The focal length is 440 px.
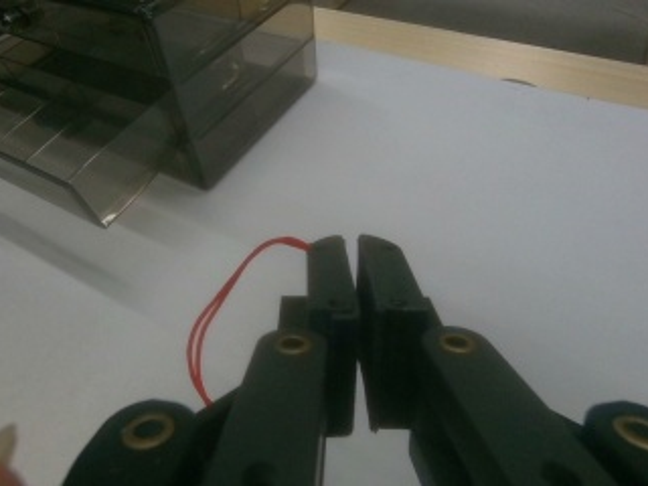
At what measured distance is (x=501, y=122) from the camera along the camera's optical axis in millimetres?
297

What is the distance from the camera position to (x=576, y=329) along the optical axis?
20.5 cm

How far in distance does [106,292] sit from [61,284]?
1.05 inches

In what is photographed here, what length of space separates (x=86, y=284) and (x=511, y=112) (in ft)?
0.94

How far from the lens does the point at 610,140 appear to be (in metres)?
0.28

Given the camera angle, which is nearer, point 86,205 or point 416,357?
point 416,357

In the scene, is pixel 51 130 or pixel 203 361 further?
pixel 51 130

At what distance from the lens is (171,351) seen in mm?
204

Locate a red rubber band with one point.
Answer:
(219, 304)

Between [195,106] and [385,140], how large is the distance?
0.408 feet

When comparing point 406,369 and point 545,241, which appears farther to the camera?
point 545,241

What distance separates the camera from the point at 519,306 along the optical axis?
8.39 inches

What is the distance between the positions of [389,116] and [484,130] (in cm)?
6.3

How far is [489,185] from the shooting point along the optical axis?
0.26 m

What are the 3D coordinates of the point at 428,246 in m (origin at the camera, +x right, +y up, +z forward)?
(0.055, -0.002, 0.236)

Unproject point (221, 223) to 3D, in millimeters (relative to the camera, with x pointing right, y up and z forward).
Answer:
(-59, 11, 251)

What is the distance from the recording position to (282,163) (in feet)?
0.92

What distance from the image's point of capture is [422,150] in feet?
0.93
